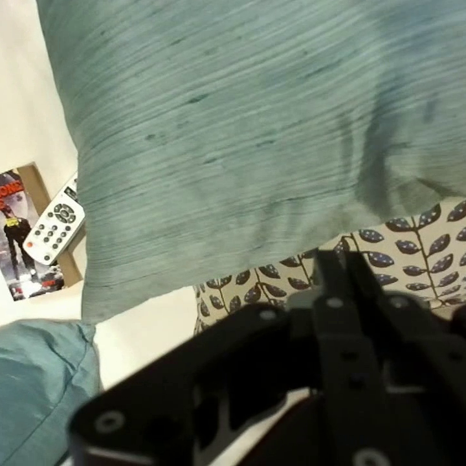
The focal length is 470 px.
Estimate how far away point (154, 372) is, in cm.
9.8
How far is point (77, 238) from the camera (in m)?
0.65
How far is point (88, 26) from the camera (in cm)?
23.1
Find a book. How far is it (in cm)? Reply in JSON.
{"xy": [0, 226], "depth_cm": 65.3}
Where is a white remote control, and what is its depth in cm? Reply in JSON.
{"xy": [56, 226], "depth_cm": 61.4}
